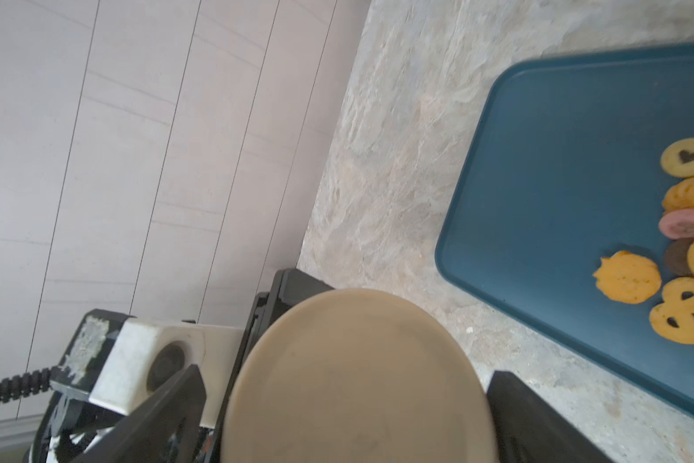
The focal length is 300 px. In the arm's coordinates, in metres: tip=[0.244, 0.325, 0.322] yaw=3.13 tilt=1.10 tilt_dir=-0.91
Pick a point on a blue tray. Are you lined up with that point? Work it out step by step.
Blue tray: pixel (564, 184)
Where the gripper would land, going straight down: (345, 383)
Error right in the picture ≈ 0.004 m
Error up in the picture ≈ 0.146 m
Picture right, in the arm's axes = (cos(yaw), sin(yaw)) = (cos(3.13), sin(3.13)) = (-1.000, 0.012)
Picture up, in the arm's axes = (-sin(yaw), cos(yaw)) = (-0.012, -1.000)
Move = error right * picture right + error up * picture up = 0.004 * (-1.000, 0.012) + 0.146 * (-0.012, -1.000) = (-0.006, -0.146) m
Target = tip + move = (0.244, 0.325) + (-0.006, -0.146) = (0.238, 0.179) m
Length of the move = sqrt((-0.006)^2 + (-0.146)^2) = 0.146 m
Lined up (within 0.02 m)? 0.146 >= 0.02, so no
